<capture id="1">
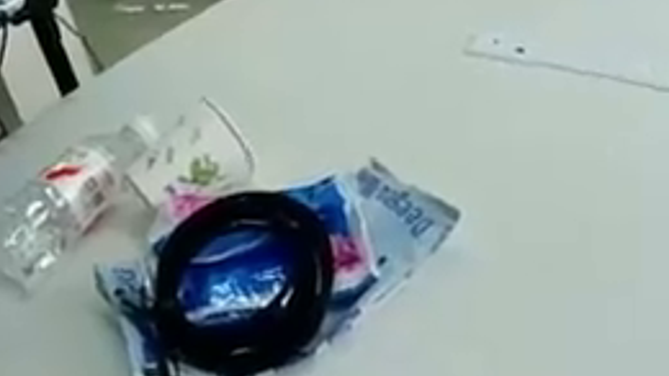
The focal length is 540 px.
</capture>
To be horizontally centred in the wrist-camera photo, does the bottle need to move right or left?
right

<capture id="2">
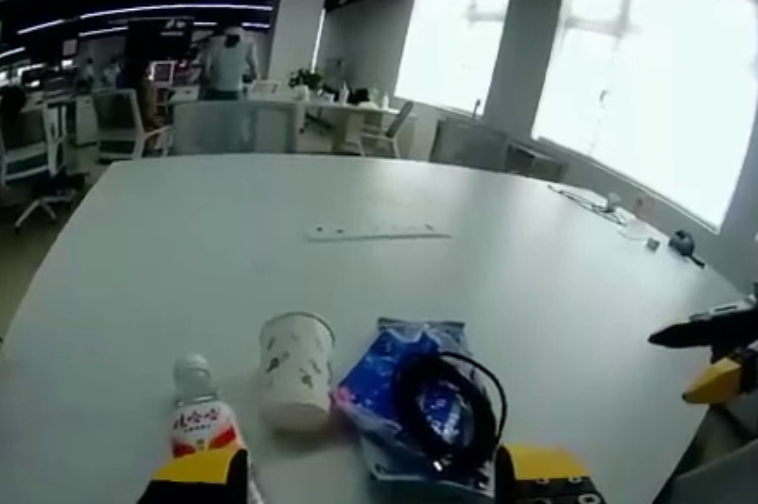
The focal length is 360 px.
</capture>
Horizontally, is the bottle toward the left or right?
left

